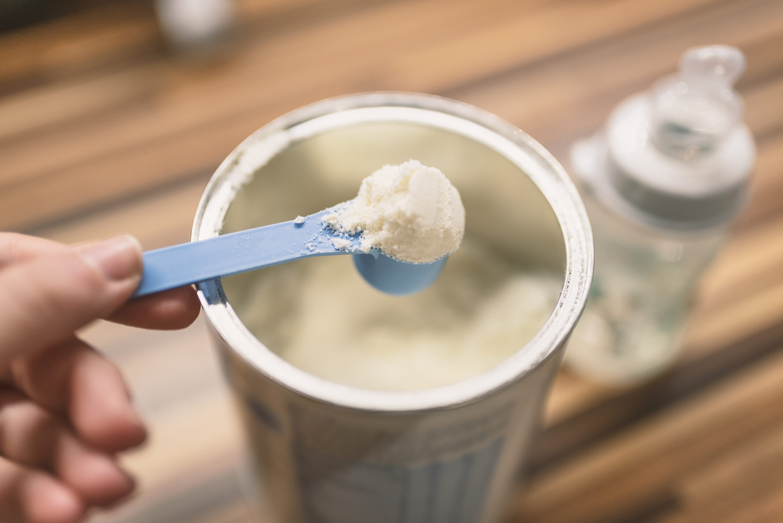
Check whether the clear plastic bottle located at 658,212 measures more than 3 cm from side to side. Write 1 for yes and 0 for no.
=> 1
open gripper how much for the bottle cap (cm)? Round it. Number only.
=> 6
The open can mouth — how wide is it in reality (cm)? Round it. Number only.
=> 12
